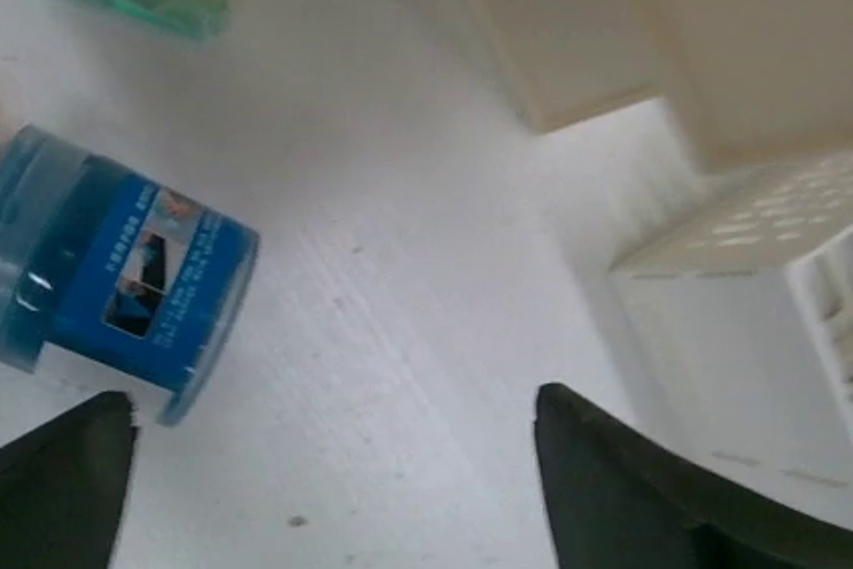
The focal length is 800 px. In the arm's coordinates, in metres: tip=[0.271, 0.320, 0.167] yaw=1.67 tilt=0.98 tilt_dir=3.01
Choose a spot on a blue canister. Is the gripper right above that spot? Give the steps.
Blue canister: pixel (85, 273)
Spot straight below the gripper: (222, 381)
Gap right in the picture ≈ -0.044 m
Gap up in the picture ≈ 0.030 m
Picture right, in the arm's axes = (cos(yaw), sin(yaw)) = (cos(1.67), sin(1.67)) = (-0.099, 0.995)
Picture up, in the arm's axes = (-sin(yaw), cos(yaw)) = (-0.995, -0.099)
Move = gap right × picture right + gap up × picture up = -0.044 × (-0.099, 0.995) + 0.030 × (-0.995, -0.099) = (-0.025, -0.047) m
New position = tip + move = (0.271, 0.320) + (-0.025, -0.047) = (0.246, 0.273) m
Length of the move = √((-0.025)² + (-0.047)²) = 0.053 m
Lined up (within 0.02 m)? 0.053 ≥ 0.02, so no
